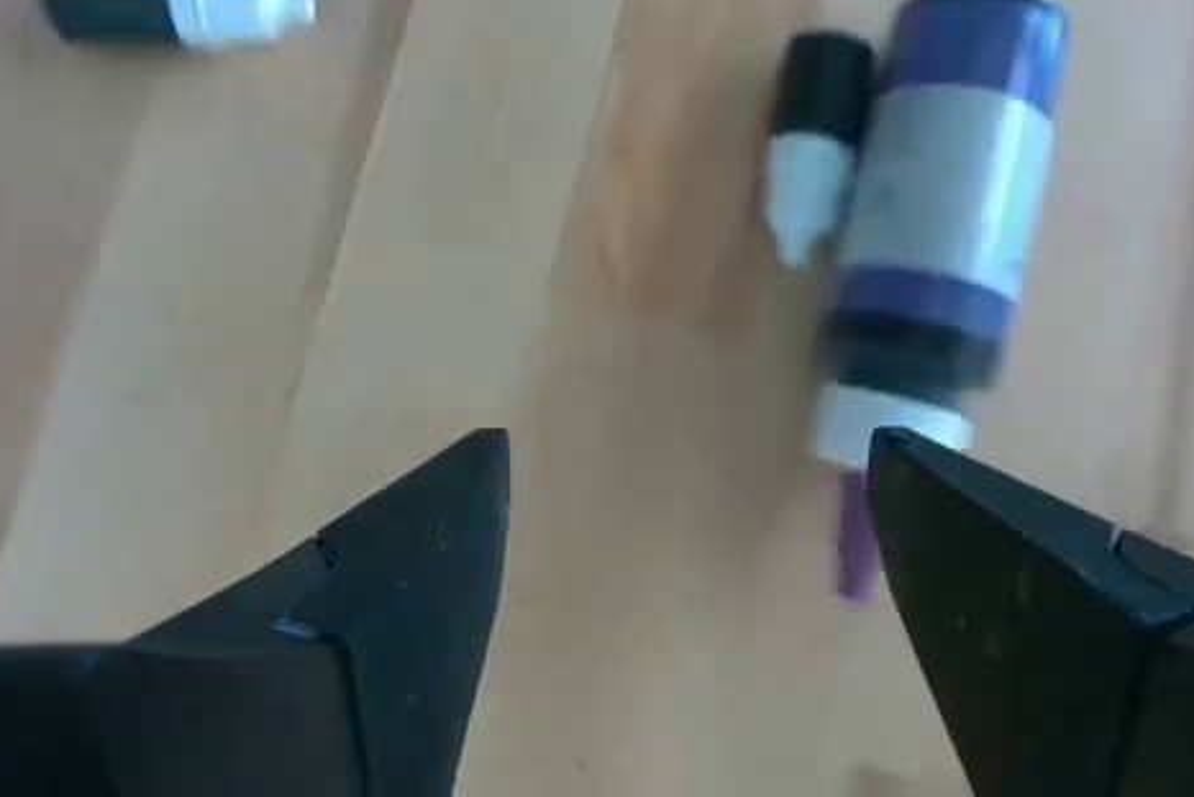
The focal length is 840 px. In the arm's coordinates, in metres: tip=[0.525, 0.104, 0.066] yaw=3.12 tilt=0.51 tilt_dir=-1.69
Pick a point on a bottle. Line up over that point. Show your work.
Bottle: pixel (959, 131)
Spot straight below the gripper: (660, 471)
Error right in the picture ≈ 0.057 m
Error up in the picture ≈ 0.065 m
Picture right, in the arm's axes = (cos(yaw), sin(yaw)) = (cos(3.12), sin(3.12)) = (-1.000, 0.022)
Picture up, in the arm's axes = (-sin(yaw), cos(yaw)) = (-0.022, -1.000)
Move = error right × picture right + error up × picture up = 0.057 × (-1.000, 0.022) + 0.065 × (-0.022, -1.000) = (-0.058, -0.064) m
New position = tip + move = (0.525, 0.104) + (-0.058, -0.064) = (0.467, 0.040) m
Length of the move = √((-0.058)² + (-0.064)²) = 0.086 m
Lined up before the move (within 0.02 m)? 0.086 ≥ 0.02, so no
